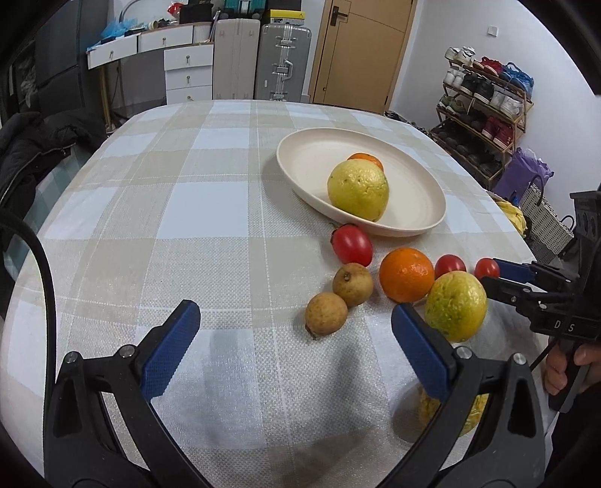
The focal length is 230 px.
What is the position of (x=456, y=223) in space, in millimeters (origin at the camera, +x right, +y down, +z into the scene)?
(235, -18, 276)

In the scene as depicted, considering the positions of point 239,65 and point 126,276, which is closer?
point 126,276

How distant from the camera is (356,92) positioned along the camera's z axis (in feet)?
8.54

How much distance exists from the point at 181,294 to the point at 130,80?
2.92 m

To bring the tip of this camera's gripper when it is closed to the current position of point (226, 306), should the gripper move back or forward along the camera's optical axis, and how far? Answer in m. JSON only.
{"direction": "forward", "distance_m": 0.028}

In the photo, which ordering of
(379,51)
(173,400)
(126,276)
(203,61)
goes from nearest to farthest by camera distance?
(173,400), (126,276), (203,61), (379,51)

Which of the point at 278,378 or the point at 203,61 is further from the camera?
the point at 203,61

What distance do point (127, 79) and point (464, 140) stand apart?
11.584 ft

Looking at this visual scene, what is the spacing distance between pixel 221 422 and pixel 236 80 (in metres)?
2.01

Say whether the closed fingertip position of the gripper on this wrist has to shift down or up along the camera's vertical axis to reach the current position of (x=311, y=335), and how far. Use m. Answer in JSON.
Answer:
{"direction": "down", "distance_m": 0.036}

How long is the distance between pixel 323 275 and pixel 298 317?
4.4 cm

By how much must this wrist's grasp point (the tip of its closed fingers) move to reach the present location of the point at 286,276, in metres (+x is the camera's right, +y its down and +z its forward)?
(-0.007, -0.002, 0.054)

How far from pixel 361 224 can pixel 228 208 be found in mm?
132

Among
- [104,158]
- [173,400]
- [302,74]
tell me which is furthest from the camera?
[302,74]

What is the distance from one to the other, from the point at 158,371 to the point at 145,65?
2.88 meters

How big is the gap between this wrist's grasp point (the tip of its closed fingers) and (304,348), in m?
0.05

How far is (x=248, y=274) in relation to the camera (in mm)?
180

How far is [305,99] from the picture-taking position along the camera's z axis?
2.60 meters

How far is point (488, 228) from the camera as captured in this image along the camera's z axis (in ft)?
0.94

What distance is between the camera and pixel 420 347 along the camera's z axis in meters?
0.07

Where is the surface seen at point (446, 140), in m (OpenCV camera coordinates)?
(1.374, -0.861, 1.629)

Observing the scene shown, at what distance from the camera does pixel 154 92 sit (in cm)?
186.4

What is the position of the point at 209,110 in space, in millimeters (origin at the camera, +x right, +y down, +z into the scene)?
(-192, -281, 438)

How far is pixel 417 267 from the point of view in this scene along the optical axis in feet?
0.52

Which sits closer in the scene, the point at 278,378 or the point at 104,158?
the point at 278,378

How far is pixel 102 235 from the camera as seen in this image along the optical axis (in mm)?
177

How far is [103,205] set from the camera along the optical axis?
20.5 centimetres
